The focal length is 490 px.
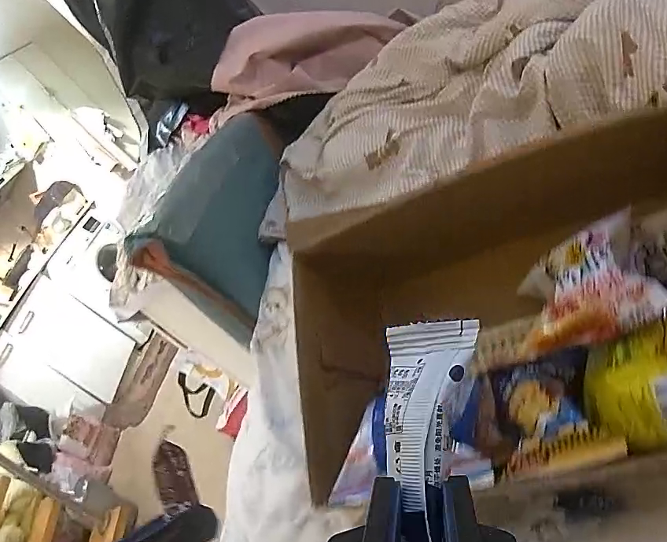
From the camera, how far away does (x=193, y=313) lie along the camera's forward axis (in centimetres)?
105.5

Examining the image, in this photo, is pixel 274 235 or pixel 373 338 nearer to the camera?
pixel 373 338

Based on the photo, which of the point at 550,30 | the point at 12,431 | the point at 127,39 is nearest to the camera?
the point at 550,30

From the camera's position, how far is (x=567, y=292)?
9.70 inches

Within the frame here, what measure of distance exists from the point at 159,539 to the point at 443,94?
0.659 meters

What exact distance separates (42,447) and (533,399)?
2.387 m

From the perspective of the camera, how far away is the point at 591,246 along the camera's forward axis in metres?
0.249

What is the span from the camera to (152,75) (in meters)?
1.026

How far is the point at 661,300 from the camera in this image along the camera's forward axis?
21.1cm

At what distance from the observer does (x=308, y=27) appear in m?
1.030

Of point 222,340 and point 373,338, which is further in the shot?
point 222,340

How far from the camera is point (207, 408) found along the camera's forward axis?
4.905 ft

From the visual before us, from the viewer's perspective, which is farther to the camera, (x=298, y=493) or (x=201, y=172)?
(x=201, y=172)

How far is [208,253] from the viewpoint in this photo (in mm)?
696

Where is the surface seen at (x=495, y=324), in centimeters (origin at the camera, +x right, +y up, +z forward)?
(11.8, -3.8, 34.0)

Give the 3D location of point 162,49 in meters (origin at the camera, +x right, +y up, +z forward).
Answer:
(-0.423, 0.541, 1.032)

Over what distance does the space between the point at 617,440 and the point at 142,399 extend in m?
2.412

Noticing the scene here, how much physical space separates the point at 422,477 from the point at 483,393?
216 mm

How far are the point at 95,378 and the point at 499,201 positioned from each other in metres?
2.718

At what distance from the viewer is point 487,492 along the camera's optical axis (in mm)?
225

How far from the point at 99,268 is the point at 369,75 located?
2.491m

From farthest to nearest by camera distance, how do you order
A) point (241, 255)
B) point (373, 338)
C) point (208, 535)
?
point (241, 255) > point (373, 338) > point (208, 535)

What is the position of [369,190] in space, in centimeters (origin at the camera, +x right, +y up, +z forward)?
(5.1, 12.1, 72.1)
